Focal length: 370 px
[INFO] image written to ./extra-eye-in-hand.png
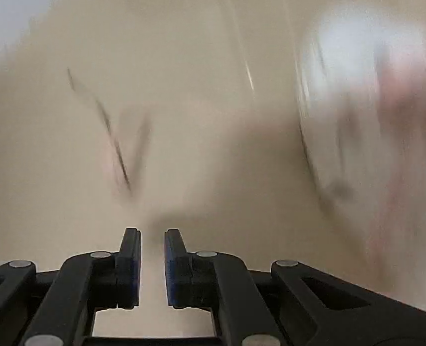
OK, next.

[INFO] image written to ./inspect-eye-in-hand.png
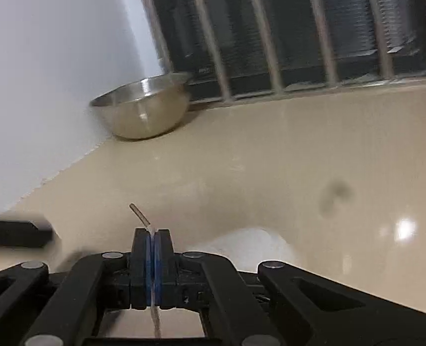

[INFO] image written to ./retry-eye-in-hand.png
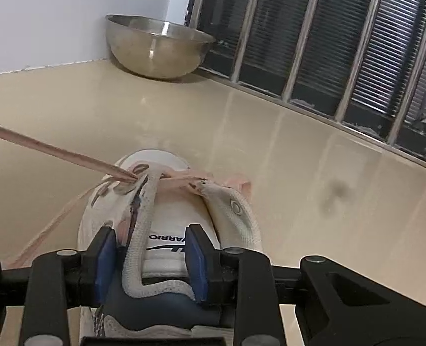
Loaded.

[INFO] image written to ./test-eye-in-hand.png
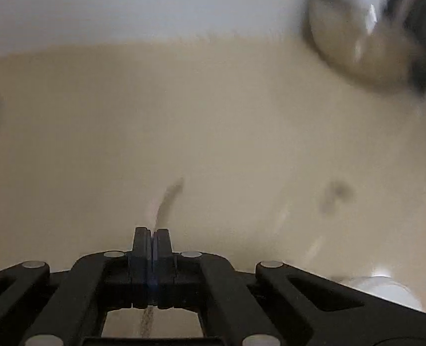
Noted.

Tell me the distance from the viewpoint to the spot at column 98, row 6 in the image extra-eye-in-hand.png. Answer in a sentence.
Seen from the camera, the spot at column 98, row 6 in the image extra-eye-in-hand.png lies at a depth of 0.433 m.
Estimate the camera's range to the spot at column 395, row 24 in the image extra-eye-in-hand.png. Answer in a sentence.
Measured from the camera, the spot at column 395, row 24 in the image extra-eye-in-hand.png is 0.267 m away.
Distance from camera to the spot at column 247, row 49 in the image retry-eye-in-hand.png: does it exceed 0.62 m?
Yep.
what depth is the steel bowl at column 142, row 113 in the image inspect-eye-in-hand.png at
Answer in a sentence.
The estimated depth of the steel bowl at column 142, row 113 in the image inspect-eye-in-hand.png from the camera is 0.746 m.
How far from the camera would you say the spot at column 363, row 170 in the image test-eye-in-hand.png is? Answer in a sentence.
By my estimate, the spot at column 363, row 170 in the image test-eye-in-hand.png is 0.330 m from the camera.
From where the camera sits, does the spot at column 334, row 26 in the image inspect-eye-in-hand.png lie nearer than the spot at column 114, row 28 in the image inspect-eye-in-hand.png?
Yep.
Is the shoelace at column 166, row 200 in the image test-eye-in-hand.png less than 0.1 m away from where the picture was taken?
Nope.
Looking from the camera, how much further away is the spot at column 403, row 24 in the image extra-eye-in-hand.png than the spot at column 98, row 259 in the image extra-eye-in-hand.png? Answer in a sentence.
The distance from the camera to the spot at column 403, row 24 in the image extra-eye-in-hand.png minus the distance to the spot at column 98, row 259 in the image extra-eye-in-hand.png comes out to 0.166 m.
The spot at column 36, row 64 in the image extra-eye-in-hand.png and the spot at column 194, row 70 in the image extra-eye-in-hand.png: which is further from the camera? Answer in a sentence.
Of the spot at column 36, row 64 in the image extra-eye-in-hand.png and the spot at column 194, row 70 in the image extra-eye-in-hand.png, the one sitting further away is the spot at column 36, row 64 in the image extra-eye-in-hand.png.
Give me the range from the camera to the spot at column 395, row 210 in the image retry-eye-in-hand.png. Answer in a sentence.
The distance from the camera to the spot at column 395, row 210 in the image retry-eye-in-hand.png comes out to 0.476 m.
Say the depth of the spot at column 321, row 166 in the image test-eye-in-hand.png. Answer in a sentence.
The z-distance from the camera to the spot at column 321, row 166 in the image test-eye-in-hand.png is 0.311 m.
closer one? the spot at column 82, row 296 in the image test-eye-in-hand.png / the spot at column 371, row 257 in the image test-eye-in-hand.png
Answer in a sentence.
Depth-wise, of the spot at column 82, row 296 in the image test-eye-in-hand.png and the spot at column 371, row 257 in the image test-eye-in-hand.png, the nearer is the spot at column 82, row 296 in the image test-eye-in-hand.png.
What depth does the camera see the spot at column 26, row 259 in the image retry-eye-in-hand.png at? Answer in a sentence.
The camera is separated from the spot at column 26, row 259 in the image retry-eye-in-hand.png by 0.230 m.
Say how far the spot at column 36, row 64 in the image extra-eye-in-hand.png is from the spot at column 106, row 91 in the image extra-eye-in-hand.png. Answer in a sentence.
The estimated distance from the spot at column 106, row 91 in the image extra-eye-in-hand.png to the spot at column 36, row 64 in the image extra-eye-in-hand.png is 0.144 m.
